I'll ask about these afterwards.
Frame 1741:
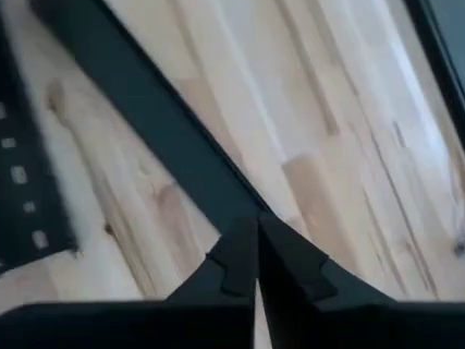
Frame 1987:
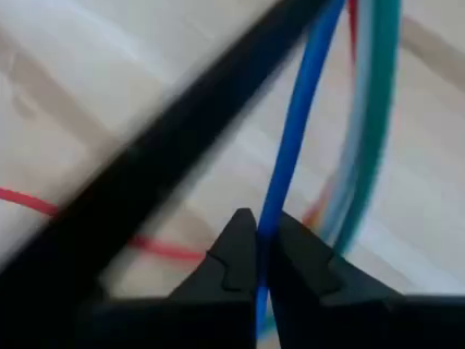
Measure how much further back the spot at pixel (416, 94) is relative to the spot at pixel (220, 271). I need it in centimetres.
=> It's 7.7 centimeters farther away.
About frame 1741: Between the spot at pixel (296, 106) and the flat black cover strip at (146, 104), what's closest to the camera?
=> It looks like the flat black cover strip at (146, 104) is nearer.
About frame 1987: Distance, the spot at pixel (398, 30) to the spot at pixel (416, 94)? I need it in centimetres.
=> It's about 2.9 centimeters.
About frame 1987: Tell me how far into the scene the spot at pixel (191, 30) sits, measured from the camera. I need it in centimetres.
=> About 16.0 centimeters.
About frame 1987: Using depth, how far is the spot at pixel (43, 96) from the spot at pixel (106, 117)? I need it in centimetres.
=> roughly 3.5 centimeters
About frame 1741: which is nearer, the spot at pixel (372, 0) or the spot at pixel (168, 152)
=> Going with the spot at pixel (168, 152).
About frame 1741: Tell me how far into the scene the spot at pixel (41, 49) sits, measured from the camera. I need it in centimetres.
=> The spot at pixel (41, 49) sits about 27.8 centimeters away.
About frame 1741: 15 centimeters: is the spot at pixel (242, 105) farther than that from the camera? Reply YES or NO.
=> YES
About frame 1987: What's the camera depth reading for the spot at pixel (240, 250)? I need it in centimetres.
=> About 7.7 centimeters.
